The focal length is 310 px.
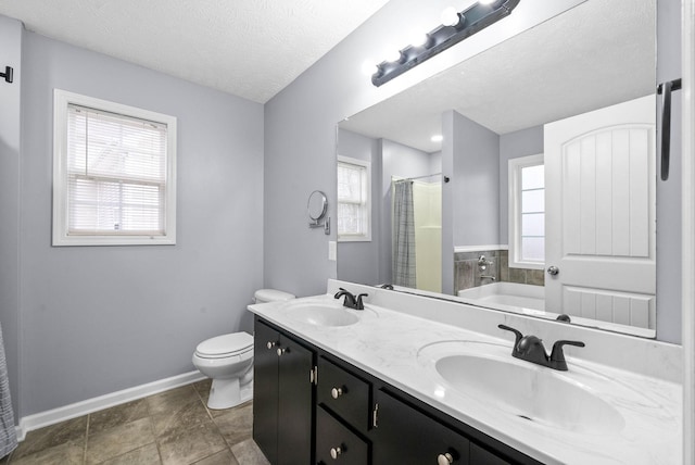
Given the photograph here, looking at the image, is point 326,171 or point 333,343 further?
point 326,171

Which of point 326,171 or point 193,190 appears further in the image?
point 193,190

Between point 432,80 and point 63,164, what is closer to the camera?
point 432,80

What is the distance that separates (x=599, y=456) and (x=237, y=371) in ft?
7.01

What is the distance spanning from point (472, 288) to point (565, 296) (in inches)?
13.3

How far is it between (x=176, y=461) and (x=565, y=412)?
75.9 inches

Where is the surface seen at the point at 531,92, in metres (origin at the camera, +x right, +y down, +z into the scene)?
(0.70, -0.53, 1.17)

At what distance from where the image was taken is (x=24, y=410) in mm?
1963

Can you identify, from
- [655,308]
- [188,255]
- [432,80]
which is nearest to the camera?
[655,308]

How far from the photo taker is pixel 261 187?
3018 mm

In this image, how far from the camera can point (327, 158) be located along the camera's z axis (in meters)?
2.19

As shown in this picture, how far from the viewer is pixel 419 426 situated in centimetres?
83

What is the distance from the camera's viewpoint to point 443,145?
4.79 ft

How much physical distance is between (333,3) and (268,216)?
70.4 inches

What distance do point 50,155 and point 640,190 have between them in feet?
10.1

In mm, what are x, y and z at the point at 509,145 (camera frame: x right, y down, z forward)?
(647, -348, 1229)

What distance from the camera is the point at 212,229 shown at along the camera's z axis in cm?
273

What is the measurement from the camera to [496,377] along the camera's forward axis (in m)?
1.01

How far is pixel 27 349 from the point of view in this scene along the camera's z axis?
1.99 meters

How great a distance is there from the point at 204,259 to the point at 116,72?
5.07 feet

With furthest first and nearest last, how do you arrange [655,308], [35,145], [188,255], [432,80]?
[188,255] → [35,145] → [432,80] → [655,308]

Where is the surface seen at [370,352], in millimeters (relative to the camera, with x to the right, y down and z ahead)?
(82, 423, 1086)

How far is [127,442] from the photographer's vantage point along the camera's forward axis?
1858 millimetres
